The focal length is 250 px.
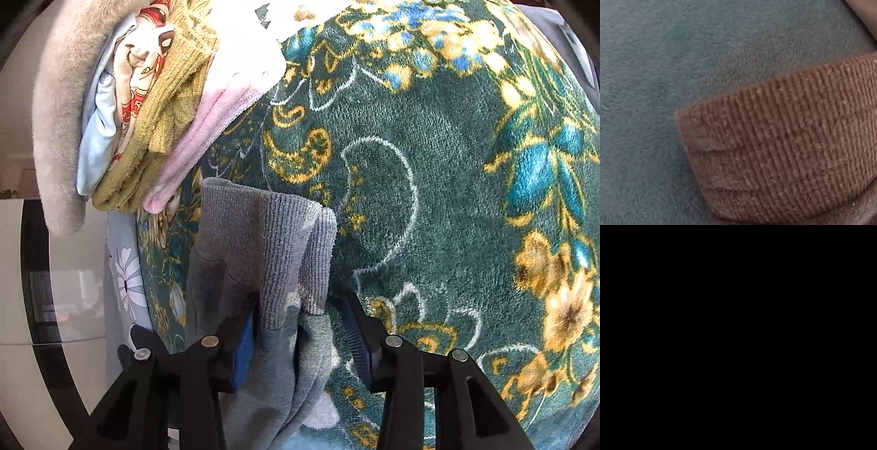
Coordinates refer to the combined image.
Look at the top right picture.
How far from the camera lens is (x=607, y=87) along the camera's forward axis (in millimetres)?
91

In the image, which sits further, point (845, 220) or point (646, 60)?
point (646, 60)

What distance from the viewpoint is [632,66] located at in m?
0.095

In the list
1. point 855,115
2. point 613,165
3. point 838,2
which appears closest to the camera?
point 855,115

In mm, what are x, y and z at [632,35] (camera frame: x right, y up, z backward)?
(-45, 33, -94)

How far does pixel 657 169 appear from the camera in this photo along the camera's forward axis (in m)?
0.096

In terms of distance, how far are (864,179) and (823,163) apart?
19mm

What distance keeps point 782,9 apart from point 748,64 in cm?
3.3

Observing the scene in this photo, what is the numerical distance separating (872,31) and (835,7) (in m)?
0.030

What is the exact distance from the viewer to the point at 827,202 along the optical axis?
0.072 metres

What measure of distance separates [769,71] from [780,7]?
0.033 metres

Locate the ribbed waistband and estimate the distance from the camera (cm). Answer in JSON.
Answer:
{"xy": [827, 132], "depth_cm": 6.8}

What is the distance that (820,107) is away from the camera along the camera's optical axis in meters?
0.066

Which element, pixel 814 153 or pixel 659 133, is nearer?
pixel 814 153

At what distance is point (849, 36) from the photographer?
4.83 inches

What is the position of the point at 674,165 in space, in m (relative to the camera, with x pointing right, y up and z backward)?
(-0.027, -0.020, -0.099)

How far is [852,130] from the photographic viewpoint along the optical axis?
0.228ft

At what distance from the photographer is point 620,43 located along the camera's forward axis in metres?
0.093
